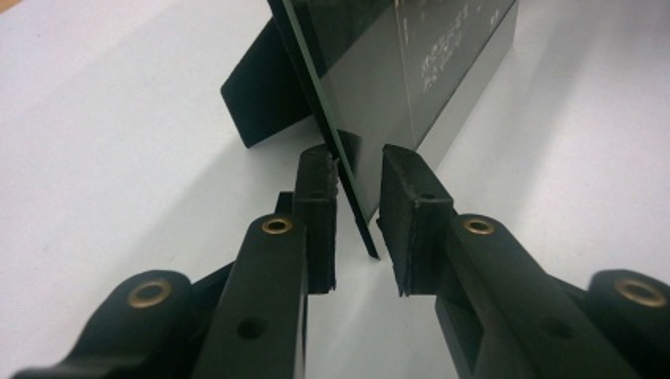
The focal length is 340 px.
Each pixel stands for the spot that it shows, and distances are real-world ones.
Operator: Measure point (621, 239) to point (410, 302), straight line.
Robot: About 9.2 centimetres apart.
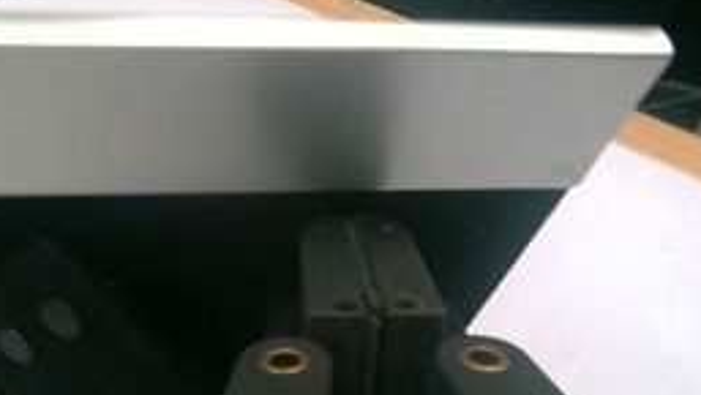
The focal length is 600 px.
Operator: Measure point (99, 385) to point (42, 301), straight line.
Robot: About 2.6 centimetres apart.
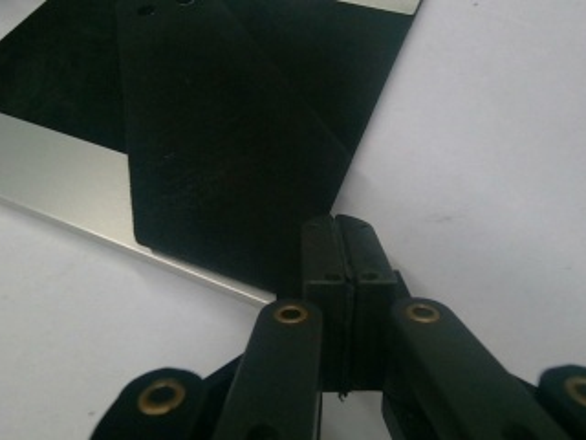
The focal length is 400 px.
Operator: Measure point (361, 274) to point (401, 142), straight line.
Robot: About 7.6 centimetres apart.
